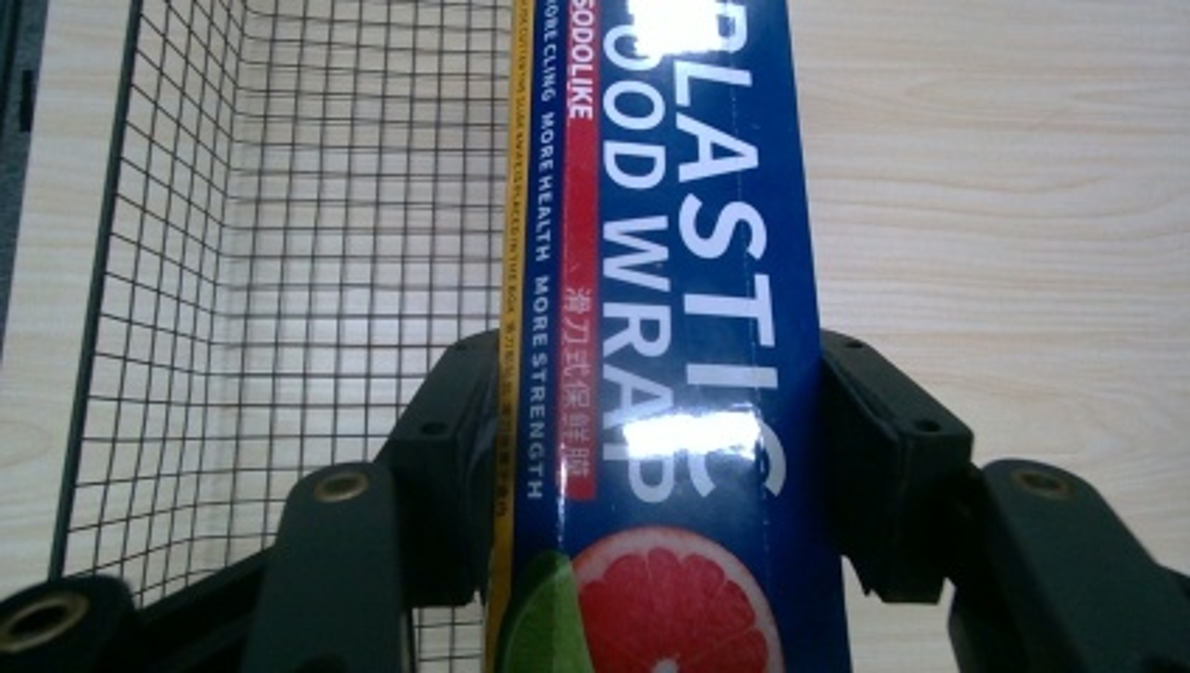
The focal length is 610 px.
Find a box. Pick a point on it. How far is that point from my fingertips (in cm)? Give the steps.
Where the fingertips would meet: at (647, 377), depth ≈ 11.4 cm
Box: at (666, 562), depth ≈ 7.9 cm
Ahead = object depth - fingertip depth = 7.9 - 11.4 = -3.5 cm
Right of the fingertips ≈ 0.0 cm
Down from the fingertips ≈ 2.2 cm
Straight-line distance = √(ahead² + right² + down²) = √((-3.5)² + 0.0² + 2.2²) = 4.1 cm
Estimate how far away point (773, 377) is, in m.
0.089
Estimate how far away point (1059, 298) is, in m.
0.309
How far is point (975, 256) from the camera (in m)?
0.307
